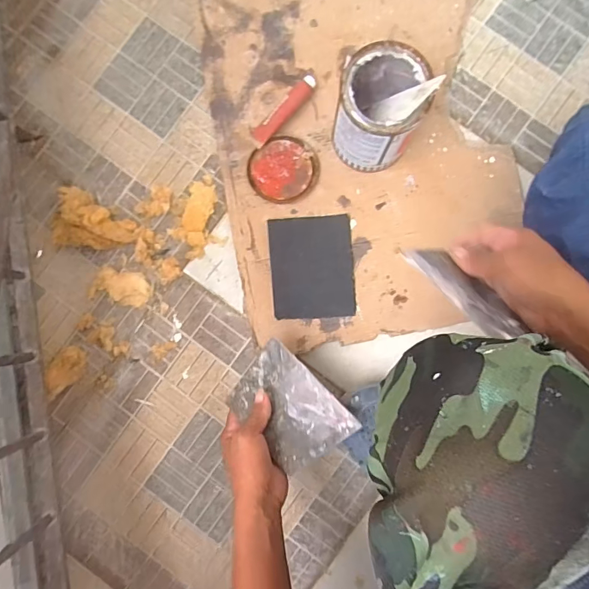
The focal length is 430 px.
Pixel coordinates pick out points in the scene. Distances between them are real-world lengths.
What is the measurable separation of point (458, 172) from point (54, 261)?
58.2 cm

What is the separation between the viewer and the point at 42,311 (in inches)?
24.31

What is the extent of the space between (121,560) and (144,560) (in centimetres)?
3.3

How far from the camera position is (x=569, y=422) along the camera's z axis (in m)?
0.168

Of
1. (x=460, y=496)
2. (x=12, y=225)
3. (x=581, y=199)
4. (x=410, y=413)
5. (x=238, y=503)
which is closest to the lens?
(x=460, y=496)

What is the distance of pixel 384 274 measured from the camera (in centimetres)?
59.1

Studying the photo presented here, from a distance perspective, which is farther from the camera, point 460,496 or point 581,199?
point 581,199

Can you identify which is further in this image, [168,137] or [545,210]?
[168,137]

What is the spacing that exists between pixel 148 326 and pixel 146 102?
1.063 ft

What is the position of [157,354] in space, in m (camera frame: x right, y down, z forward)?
(-0.190, 0.084, 0.601)

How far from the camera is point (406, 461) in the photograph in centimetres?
19.0

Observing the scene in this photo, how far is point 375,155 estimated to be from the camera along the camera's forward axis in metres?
0.544

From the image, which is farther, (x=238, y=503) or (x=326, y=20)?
(x=326, y=20)

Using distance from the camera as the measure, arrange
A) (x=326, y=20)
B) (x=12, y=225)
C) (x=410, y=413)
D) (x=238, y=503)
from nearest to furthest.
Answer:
(x=410, y=413) → (x=238, y=503) → (x=12, y=225) → (x=326, y=20)

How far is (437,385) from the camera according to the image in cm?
19.8

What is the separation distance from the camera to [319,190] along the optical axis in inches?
23.76

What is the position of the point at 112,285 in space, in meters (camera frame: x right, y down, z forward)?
(-0.253, -0.013, 0.601)

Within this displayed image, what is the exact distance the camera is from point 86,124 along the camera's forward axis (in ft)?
2.069

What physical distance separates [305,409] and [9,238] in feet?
1.428

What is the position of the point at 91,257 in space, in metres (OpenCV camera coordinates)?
(-0.290, -0.053, 0.618)

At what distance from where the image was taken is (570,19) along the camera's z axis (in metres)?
0.613

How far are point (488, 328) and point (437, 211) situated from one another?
0.277 m

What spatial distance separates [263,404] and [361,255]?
0.242 meters
